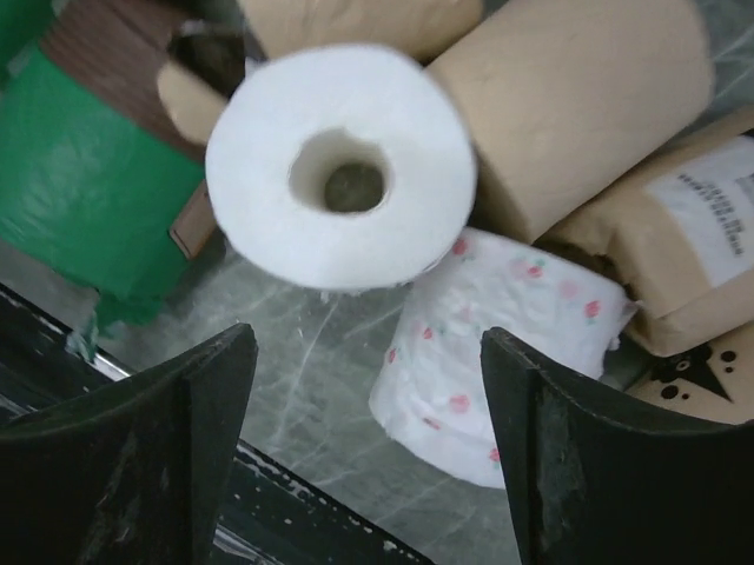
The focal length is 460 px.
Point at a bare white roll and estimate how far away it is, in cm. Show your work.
Position in the image: (315, 111)
Edges: (208, 184), (473, 153)
Apparent size = sqrt((473 - 208)^2 + (184 - 153)^2) = 267 px
Actual size: about 11.2 cm
Distance from the camera = focal length * actual size / apparent size = 460 * 11.2 / 267 = 19.3 cm
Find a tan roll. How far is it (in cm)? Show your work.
Position in the image: (420, 28)
Edges: (253, 30), (468, 30)
Apparent size = 468 - 253 = 215 px
Actual size: about 10.5 cm
Distance from the camera = focal length * actual size / apparent size = 460 * 10.5 / 215 = 22.5 cm
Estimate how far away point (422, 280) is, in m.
0.24
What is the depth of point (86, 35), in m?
0.20
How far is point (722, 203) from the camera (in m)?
0.22
